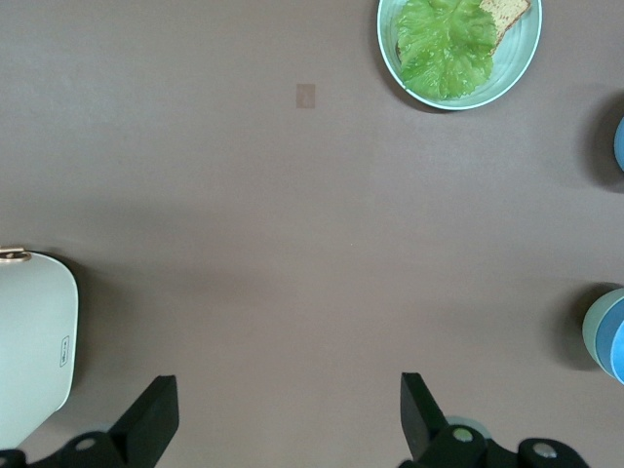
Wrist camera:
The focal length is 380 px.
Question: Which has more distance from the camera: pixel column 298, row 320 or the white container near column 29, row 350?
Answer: Pixel column 298, row 320

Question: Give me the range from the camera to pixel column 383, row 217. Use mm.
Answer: About 509 millimeters

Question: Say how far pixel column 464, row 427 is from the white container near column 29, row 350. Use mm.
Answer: About 477 millimeters

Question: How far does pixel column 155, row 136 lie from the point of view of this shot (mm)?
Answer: About 477 millimeters

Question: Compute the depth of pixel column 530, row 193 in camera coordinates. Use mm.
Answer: About 510 millimeters

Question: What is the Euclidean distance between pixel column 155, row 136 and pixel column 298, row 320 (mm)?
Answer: About 309 millimeters

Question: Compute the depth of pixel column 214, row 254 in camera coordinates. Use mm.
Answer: About 509 millimeters

